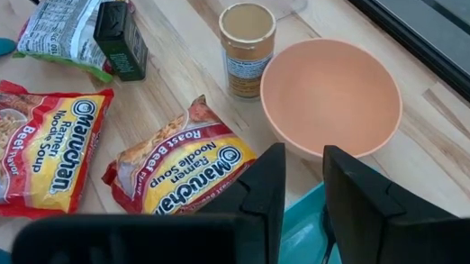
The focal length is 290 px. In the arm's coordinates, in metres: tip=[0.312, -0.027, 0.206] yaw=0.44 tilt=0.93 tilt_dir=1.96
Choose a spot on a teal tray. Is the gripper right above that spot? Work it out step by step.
Teal tray: pixel (302, 243)
Spot straight below the gripper: (274, 242)
Offset right in the image ≈ 0.028 m
Offset up in the image ≈ -0.001 m
Image right, in the arm's axes = (cos(yaw), sin(yaw)) = (cos(0.44), sin(0.44)) = (0.905, 0.426)
Image up, in the arm's axes = (-sin(yaw), cos(yaw)) = (-0.426, 0.905)
Move = offset right * image right + offset up * image up = 0.028 * (0.905, 0.426) + (-0.001) * (-0.426, 0.905) = (0.026, 0.011) m
New position = tip + move = (0.312, -0.027) + (0.026, 0.011) = (0.338, -0.016) m
Distance to move = sqrt(0.026^2 + 0.011^2) = 0.028 m
Lined up (within 0.02 m)? 0.028 >= 0.02, so no
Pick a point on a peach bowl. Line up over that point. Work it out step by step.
Peach bowl: pixel (330, 99)
Spot straight below the gripper: (274, 242)
Offset right in the image ≈ 0.068 m
Offset up in the image ≈ 0.164 m
Image right, in the arm's axes = (cos(yaw), sin(yaw)) = (cos(0.44), sin(0.44)) = (0.905, 0.426)
Image up, in the arm's axes = (-sin(yaw), cos(yaw)) = (-0.426, 0.905)
Move = offset right * image right + offset up * image up = 0.068 * (0.905, 0.426) + 0.164 * (-0.426, 0.905) = (-0.008, 0.177) m
New position = tip + move = (0.312, -0.027) + (-0.008, 0.177) = (0.304, 0.150) m
Distance to move = sqrt((-0.008)^2 + 0.177^2) = 0.177 m
Lined up to begin with (within 0.02 m)? 0.177 >= 0.02, so no
